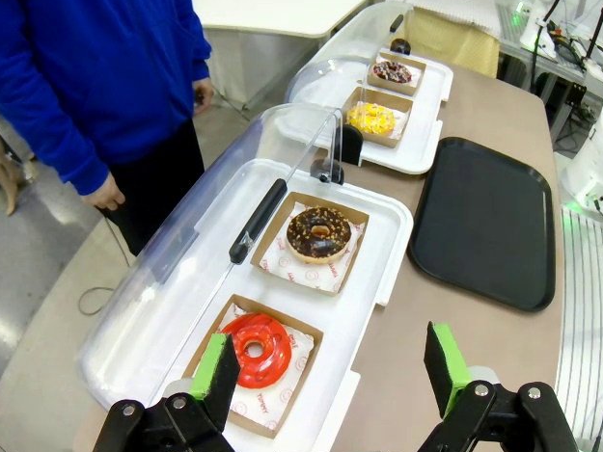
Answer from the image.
> What depth does the camera see the spot at (102,273) at?
A: 1.50 m
B: 0.81 m
A
> Checking: how far is the black tray seen at (481,221) from my camera right now?
A: 0.12 m
B: 0.55 m
C: 0.25 m
B
> Along the viewing direction, how far away is the spot at (456,29)?
A: 1.16 m
B: 1.94 m
A
> Is the person seen at (92,72) nearer the camera than the tabletop seen at (394,355), or is it the reverse?
A: the person
B: the tabletop
B
> Depth to the white tray seen at (378,223), please.
A: 0.86 m
B: 2.22 m
C: 0.54 m
D: 1.38 m
C
